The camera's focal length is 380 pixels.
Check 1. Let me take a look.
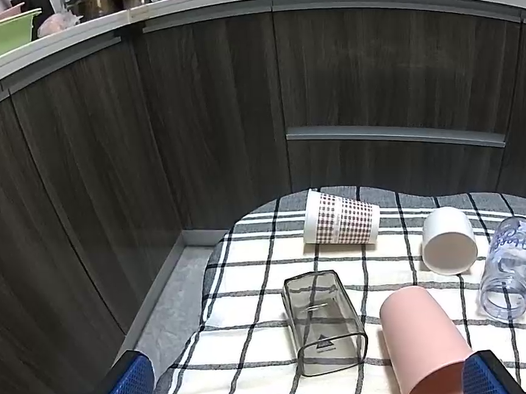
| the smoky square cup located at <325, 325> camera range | 34 centimeters |
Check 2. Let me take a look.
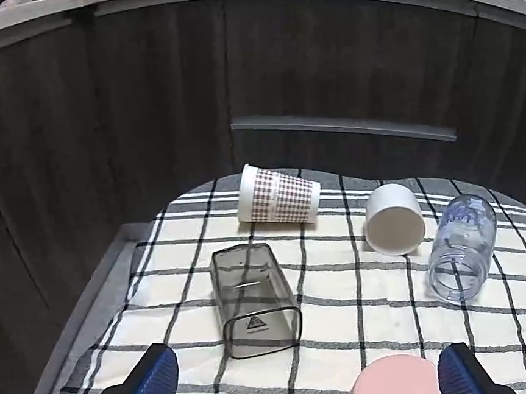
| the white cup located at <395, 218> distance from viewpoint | 40 centimeters |
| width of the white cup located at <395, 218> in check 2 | 7 centimeters |
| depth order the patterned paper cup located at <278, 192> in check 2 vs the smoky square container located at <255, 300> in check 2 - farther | The patterned paper cup |
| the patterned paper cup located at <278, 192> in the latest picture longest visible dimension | 9 centimeters |
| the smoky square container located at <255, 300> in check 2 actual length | 10 centimeters |
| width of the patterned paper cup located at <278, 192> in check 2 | 6 centimeters |
